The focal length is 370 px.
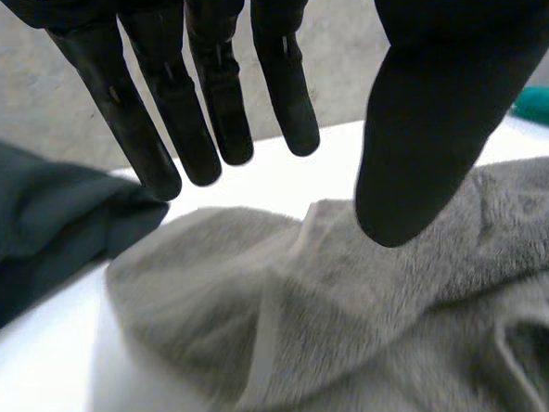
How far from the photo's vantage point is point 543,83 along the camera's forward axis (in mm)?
1014

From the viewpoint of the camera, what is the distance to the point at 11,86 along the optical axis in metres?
0.57

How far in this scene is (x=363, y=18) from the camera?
0.75 m

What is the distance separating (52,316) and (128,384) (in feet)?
0.34

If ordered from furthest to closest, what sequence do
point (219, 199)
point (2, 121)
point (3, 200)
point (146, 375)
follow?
point (2, 121)
point (219, 199)
point (3, 200)
point (146, 375)

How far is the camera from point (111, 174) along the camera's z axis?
0.35 meters

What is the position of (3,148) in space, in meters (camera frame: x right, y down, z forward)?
(-0.253, -0.054, 0.337)

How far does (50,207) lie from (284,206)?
22.1cm

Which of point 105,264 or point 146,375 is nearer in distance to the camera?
point 146,375

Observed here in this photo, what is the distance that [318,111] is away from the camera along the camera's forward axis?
0.78m

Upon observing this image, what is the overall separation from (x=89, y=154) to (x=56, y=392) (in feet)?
1.70

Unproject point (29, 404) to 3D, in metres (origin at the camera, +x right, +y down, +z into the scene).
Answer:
(-0.137, 0.111, 0.199)

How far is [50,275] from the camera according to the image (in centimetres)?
28.1

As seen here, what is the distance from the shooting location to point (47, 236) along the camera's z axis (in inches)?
10.67

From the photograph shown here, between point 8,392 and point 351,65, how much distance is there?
0.77 meters

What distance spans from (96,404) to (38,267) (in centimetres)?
13.1

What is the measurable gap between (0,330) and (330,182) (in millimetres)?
352

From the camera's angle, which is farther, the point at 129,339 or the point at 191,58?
the point at 191,58

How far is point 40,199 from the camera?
28.6 cm

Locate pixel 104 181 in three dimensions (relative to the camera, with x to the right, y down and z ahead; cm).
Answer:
(-15.5, -2.2, 32.9)

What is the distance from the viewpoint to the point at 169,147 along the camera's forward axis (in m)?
0.69

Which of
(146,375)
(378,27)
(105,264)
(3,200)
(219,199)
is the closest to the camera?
(146,375)
